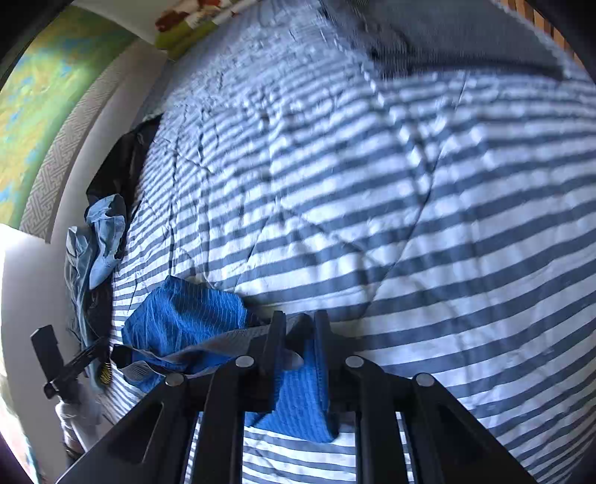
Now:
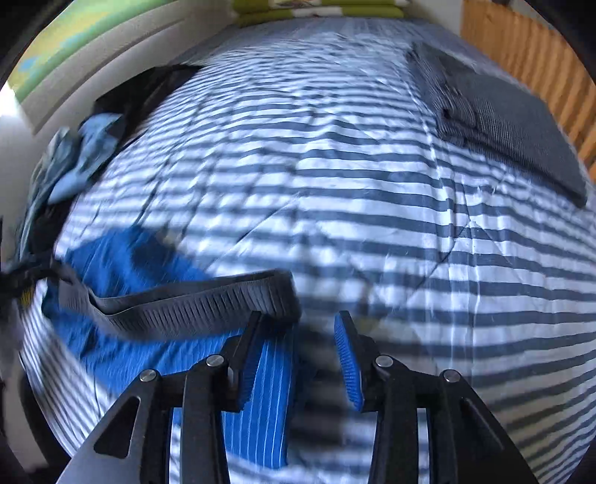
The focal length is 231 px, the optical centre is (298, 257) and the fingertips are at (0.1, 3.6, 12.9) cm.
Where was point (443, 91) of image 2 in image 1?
[363, 33]
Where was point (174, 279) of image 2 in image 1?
[214, 308]
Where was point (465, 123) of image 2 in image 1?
[397, 54]
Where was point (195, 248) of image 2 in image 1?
[220, 277]
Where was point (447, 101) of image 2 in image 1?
[369, 41]
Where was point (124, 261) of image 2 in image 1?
[171, 310]
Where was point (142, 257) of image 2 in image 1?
[183, 300]
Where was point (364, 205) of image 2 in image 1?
[334, 181]
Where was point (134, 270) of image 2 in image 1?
[181, 314]
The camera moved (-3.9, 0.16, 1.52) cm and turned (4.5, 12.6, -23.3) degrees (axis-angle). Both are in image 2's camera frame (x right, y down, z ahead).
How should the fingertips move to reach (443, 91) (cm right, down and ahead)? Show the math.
In image 1: (363, 33)
Lens distortion: large, but it has little effect on this depth
With the camera's turn undone = (363, 33) rotated by (-4.5, -12.6, 23.3) degrees = (378, 107)
Parallax in x = 378 - 443 = -65 px
Pixels from centre = 378 - 298 = 80 px
Depth = (focal length * move right - pixels from centre * move ahead) / parallax = (231 * (-3.9) - 80 * 1.52) / (-65) = (-900.9 - 121.6) / (-65) = -1022.5 / (-65) = 15.7 cm
Right of the camera ~ 15.3 cm
Down from the camera ~ -17.5 cm
From the fingertips = (right, down, depth) - fingertips = (15.3, -17.5, 15.7) - (0.1, 3.6, 12.9) = (15.2, -21.1, 2.8) cm
Between the fingers? no
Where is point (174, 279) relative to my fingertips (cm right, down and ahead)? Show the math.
In image 1: (214, 308)
Lens distortion: too large to triangulate
Depth by eye ~ 16.1 cm
Right of the camera ~ -9.7 cm
Down from the camera ~ 1.7 cm
From the fingertips = (right, down, depth) - fingertips = (-9.7, 1.7, 16.1) - (0.1, 3.6, 12.9) = (-9.8, -1.9, 3.2) cm
Between the fingers? no
